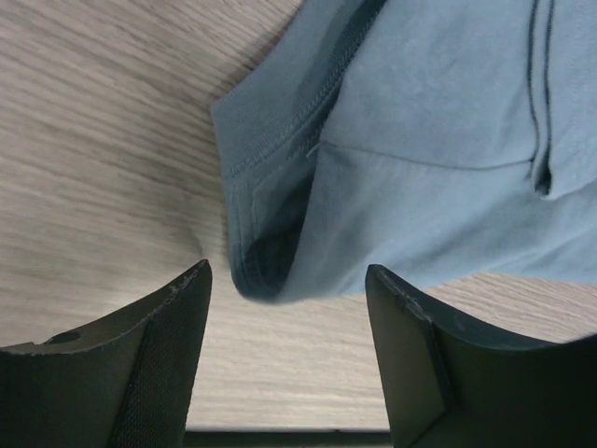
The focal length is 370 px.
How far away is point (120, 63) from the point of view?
0.11m

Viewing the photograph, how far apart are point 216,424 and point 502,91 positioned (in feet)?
0.73

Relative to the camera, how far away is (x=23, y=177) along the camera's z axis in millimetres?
116

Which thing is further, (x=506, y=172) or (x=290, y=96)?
(x=506, y=172)

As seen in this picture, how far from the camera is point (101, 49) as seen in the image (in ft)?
0.35

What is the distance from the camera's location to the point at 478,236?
7.54 inches

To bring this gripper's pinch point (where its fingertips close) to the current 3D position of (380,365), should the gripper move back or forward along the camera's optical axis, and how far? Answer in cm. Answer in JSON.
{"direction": "back", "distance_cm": 2.3}

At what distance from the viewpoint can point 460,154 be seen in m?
0.16

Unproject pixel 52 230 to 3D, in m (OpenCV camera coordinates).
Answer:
(-0.086, 0.001, 0.126)

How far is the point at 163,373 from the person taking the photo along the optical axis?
93 mm

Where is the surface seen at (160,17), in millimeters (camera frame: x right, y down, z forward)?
(-41, -62, 108)

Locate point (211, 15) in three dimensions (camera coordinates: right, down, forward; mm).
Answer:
(-27, -65, 113)

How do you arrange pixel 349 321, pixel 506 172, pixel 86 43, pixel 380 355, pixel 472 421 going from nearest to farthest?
1. pixel 472 421
2. pixel 86 43
3. pixel 380 355
4. pixel 506 172
5. pixel 349 321

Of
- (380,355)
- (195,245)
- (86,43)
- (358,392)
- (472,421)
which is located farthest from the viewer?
(358,392)

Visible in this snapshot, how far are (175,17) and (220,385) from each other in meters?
0.17

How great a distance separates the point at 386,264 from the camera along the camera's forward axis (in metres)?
0.18

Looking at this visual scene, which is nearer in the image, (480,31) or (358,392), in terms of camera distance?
(480,31)

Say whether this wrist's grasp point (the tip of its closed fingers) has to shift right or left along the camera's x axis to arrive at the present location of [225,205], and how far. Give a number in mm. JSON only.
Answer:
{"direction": "left", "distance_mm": 26}

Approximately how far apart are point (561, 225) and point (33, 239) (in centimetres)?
24.7

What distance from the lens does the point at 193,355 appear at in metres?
0.12

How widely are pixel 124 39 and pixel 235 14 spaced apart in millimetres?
35

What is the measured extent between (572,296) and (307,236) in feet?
0.82

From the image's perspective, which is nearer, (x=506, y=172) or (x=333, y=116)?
(x=333, y=116)

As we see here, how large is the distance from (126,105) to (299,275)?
0.09 metres

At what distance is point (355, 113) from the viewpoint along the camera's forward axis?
135 millimetres

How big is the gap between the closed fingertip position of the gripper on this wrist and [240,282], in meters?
0.03

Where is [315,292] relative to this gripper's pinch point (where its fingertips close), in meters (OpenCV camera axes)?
(0.011, 0.012, 0.016)
